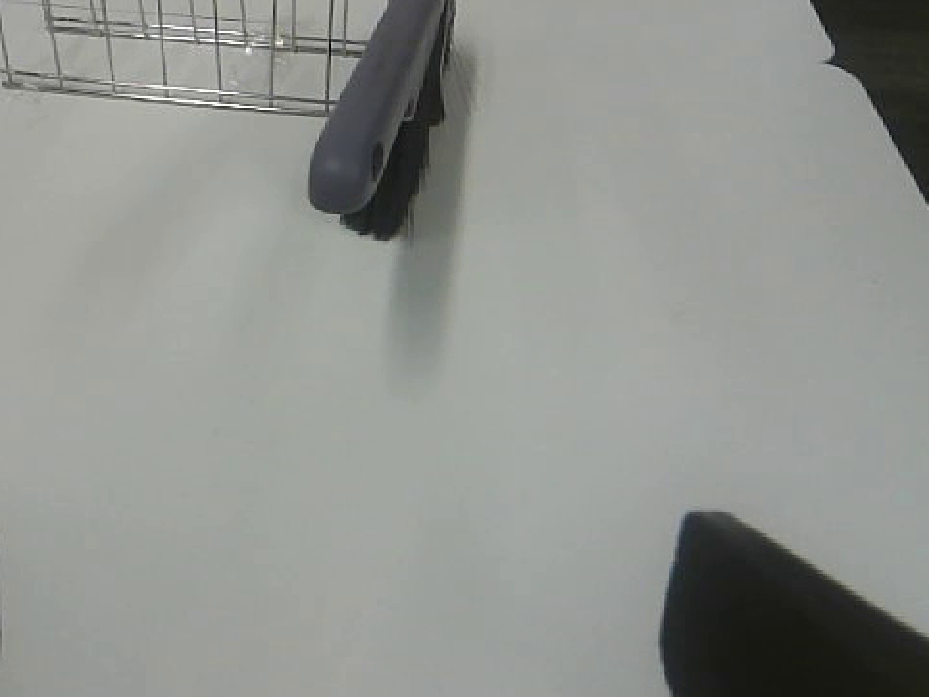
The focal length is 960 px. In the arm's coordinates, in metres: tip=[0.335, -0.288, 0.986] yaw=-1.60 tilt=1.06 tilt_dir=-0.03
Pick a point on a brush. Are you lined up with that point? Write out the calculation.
Brush: pixel (379, 85)
Spot straight below the gripper: below the picture
Gap right in the picture: about 0.029 m
Gap up in the picture: about 0.313 m
Picture right, in the arm's axes = (cos(yaw), sin(yaw)) = (cos(-1.60), sin(-1.60)) = (-0.029, -1.000)
Picture up, in the arm's axes = (-sin(yaw), cos(yaw)) = (1.000, -0.029)
Move = gap right * picture right + gap up * picture up = 0.029 * (-0.029, -1.000) + 0.313 * (1.000, -0.029) = (0.312, -0.038) m
Target = tip + move = (0.335, -0.288) + (0.312, -0.038) = (0.647, -0.326) m
Distance to move = sqrt(0.312^2 + (-0.038)^2) = 0.314 m
Lined up (within 0.02 m)? 0.314 >= 0.02, so no
